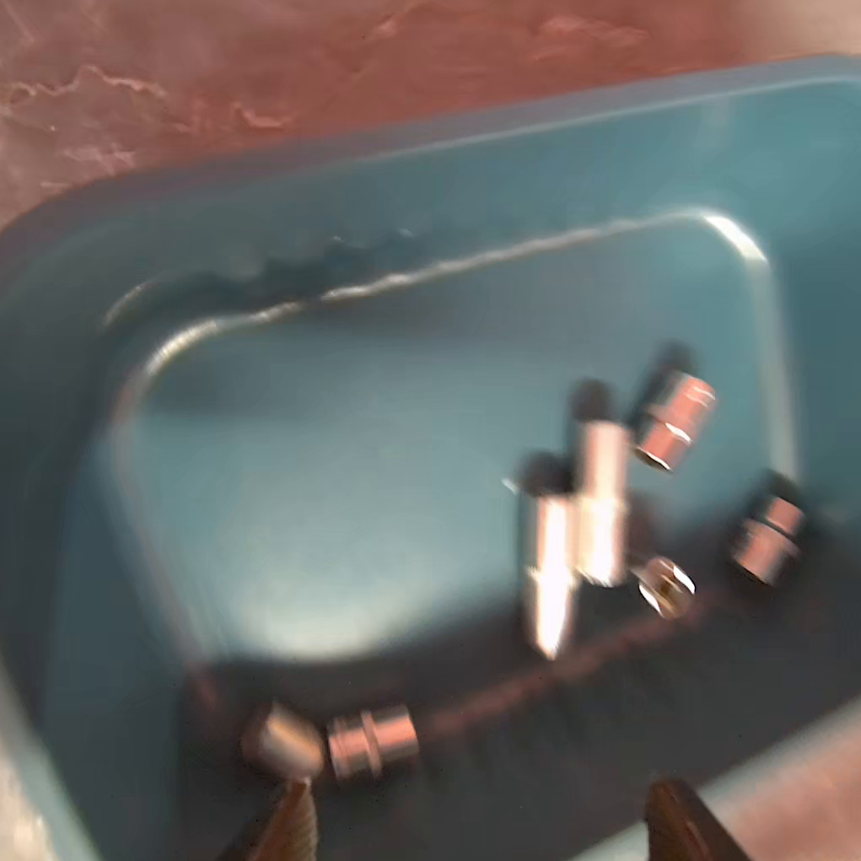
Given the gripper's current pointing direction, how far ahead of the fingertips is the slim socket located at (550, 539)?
Approximately 0.092 m.
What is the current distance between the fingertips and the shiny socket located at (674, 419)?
Approximately 0.134 m.
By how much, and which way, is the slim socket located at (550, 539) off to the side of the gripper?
Right by 0.023 m.
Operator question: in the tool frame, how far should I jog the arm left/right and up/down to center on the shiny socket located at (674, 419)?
Right by 0.065 m, up by 0.022 m.
